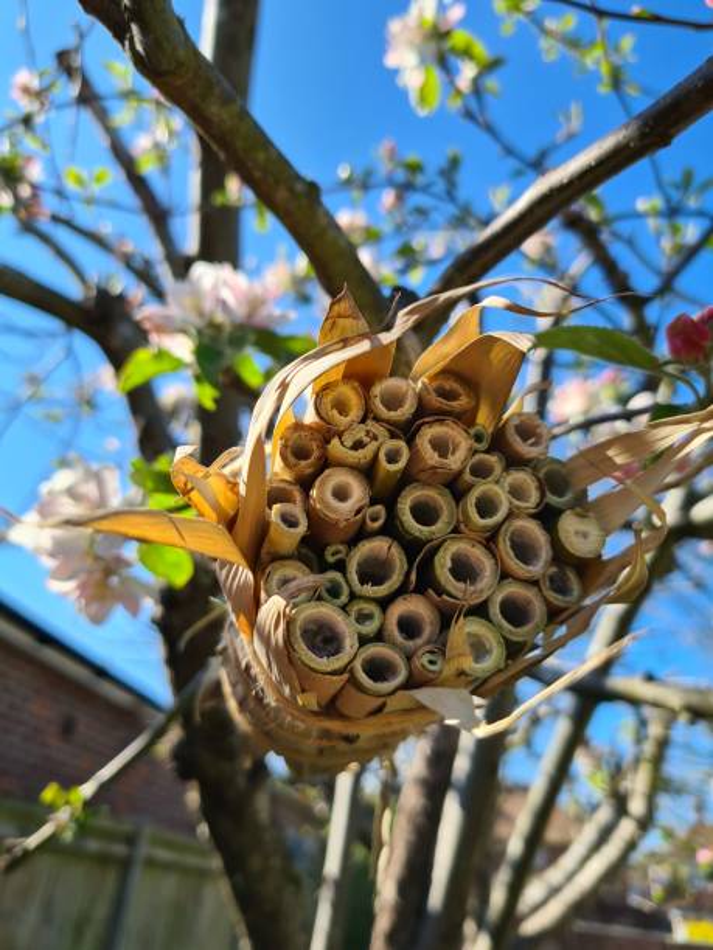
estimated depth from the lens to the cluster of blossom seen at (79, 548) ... 0.557 m
